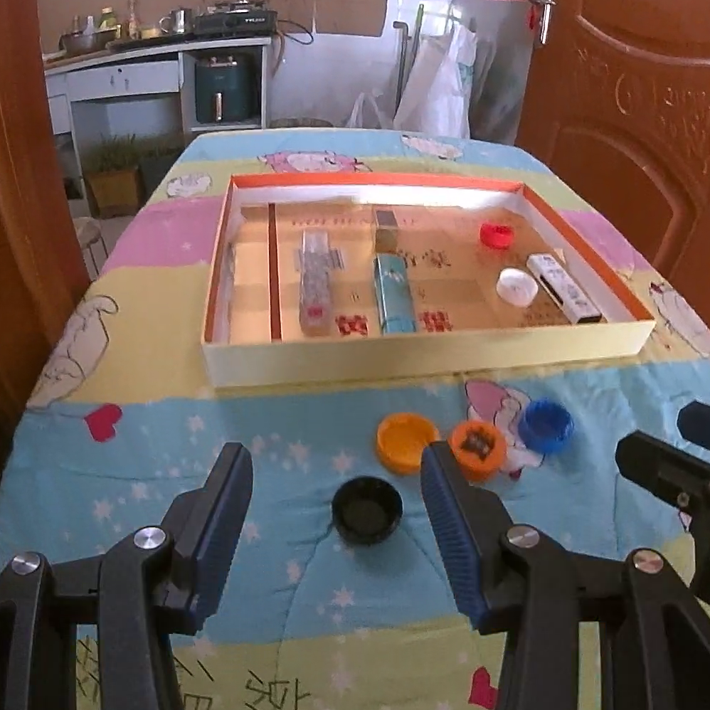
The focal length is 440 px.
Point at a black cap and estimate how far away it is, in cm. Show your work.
Pixel: (367, 511)
Endpoints: (331, 511), (403, 511)
Apparent span = 403 − 331 = 72 px
True span ≈ 3.1 cm
Distance = focal length × true span / apparent span = 440 × 3.1 / 72 = 18.9 cm
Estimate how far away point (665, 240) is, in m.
0.596
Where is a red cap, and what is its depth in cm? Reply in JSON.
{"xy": [497, 235], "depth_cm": 34.5}
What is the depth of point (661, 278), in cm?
36.9
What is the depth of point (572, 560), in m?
0.071
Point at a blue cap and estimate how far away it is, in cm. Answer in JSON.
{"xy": [547, 423], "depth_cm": 21.7}
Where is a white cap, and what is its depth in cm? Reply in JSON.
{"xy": [516, 285], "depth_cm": 29.9}
